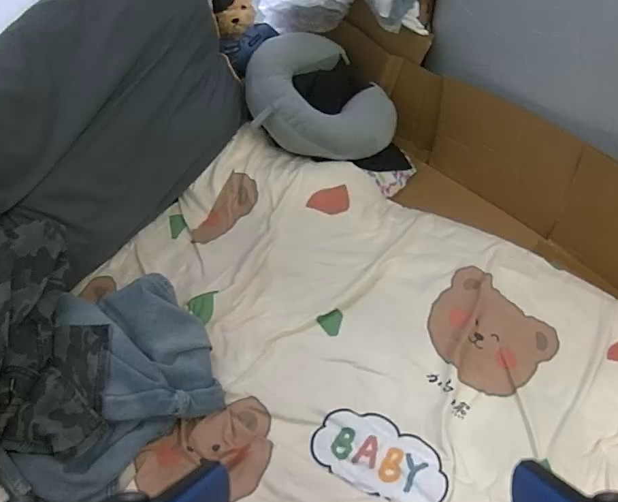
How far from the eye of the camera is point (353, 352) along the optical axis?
0.661 meters

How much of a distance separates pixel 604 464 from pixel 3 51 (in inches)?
39.14

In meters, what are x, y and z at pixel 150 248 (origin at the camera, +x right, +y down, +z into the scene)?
(-0.264, -0.010, 0.817)

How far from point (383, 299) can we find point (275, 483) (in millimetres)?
307

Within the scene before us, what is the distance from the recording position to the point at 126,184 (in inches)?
31.08

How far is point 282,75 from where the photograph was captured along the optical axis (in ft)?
2.755

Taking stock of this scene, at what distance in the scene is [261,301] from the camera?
0.722 meters

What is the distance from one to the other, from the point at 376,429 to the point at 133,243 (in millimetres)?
508

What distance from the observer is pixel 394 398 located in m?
0.616

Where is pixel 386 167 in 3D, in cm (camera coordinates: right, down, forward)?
(13.9, -15.5, 91.1)

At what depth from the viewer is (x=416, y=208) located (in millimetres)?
886

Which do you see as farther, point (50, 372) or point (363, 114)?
point (363, 114)

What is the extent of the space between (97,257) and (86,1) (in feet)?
1.346

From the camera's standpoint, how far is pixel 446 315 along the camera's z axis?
2.303 feet

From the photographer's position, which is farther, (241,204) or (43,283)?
(241,204)

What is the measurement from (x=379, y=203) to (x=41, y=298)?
55.4 centimetres

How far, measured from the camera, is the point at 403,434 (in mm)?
582

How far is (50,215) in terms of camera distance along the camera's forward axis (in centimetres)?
69.8

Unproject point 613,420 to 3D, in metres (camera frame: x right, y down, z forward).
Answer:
(0.410, 0.217, 0.563)

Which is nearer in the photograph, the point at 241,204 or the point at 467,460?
the point at 467,460

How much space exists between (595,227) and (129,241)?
78.1cm
